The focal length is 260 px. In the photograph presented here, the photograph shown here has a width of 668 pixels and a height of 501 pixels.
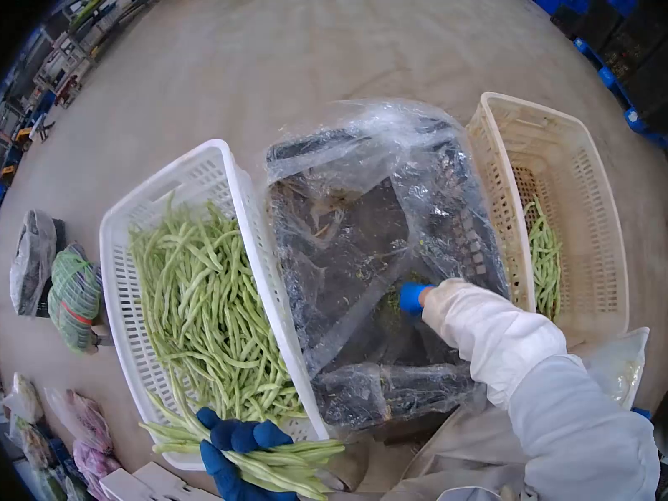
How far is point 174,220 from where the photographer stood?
56.9 cm

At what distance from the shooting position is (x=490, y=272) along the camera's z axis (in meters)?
0.380

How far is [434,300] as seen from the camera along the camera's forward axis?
37.3 centimetres

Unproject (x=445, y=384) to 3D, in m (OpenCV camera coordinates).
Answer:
(0.178, 0.216, 0.347)

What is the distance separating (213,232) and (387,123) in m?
0.475

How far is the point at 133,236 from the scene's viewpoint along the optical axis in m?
0.498

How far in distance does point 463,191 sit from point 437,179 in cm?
5.7

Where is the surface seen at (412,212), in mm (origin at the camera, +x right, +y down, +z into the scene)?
(160, -79, 506)

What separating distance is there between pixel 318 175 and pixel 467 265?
33.1 cm

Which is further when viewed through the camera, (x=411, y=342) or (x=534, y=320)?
(x=411, y=342)

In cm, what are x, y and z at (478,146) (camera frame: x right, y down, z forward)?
(33.4, -25.3, 50.4)

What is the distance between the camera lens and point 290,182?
44.1 centimetres

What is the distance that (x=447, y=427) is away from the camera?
412 mm

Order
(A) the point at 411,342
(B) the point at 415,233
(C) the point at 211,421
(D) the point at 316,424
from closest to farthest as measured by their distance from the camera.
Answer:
(C) the point at 211,421 → (D) the point at 316,424 → (B) the point at 415,233 → (A) the point at 411,342

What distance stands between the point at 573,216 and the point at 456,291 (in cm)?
61.7

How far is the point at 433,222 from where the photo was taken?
1.605 feet

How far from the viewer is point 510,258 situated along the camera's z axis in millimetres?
430

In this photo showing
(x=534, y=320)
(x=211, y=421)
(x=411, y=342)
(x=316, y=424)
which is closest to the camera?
(x=211, y=421)

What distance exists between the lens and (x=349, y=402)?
0.351 m

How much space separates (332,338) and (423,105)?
471 mm

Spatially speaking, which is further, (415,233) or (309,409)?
(415,233)

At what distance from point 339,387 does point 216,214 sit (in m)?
0.522

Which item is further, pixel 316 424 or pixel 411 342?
pixel 411 342
